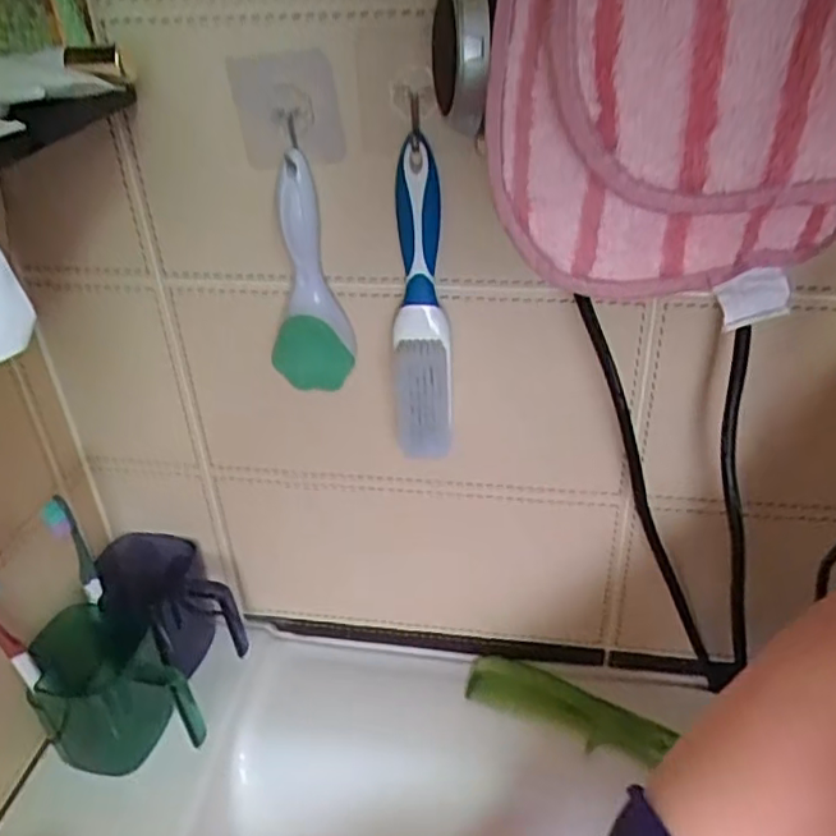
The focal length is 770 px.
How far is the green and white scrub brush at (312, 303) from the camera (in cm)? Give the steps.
Edges: (301, 150), (301, 390)
Physical size across the line of sight ≈ 13.9 cm
Size in the image = 390 - 150 = 240 px
Distance from the camera = focal length × physical size / size in the image = 770 × 13.9 / 240 = 44.6 cm
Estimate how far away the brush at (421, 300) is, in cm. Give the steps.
Edges: (415, 134), (425, 457)
Physical size across the line of sight ≈ 18.3 cm
Size in the image = √((425 - 415)² + (457 - 134)²) = 323 px
Distance from the camera = focal length × physical size / size in the image = 770 × 18.3 / 323 = 43.6 cm
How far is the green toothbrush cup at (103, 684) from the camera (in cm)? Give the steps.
Edges: (62, 611), (144, 761)
Physical size across the line of sight ≈ 12.1 cm
Size in the image = √((144 - 62)² + (761 - 611)²) = 171 px
Distance from the camera = focal length × physical size / size in the image = 770 × 12.1 / 171 = 54.5 cm
